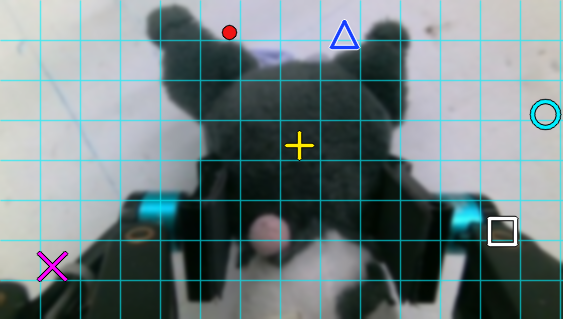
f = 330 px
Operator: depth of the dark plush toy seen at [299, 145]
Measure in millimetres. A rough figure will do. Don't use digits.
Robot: Eighty-two millimetres
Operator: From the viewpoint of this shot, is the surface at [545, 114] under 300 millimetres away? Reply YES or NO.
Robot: YES
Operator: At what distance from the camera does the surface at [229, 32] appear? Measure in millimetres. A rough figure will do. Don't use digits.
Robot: One hundred seventy-two millimetres
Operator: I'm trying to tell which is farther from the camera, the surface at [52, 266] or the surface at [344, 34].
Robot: The surface at [344, 34]
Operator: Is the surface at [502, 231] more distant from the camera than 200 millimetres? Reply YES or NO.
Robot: NO
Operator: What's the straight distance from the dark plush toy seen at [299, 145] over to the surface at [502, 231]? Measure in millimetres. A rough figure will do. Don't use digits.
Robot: Forty-seven millimetres
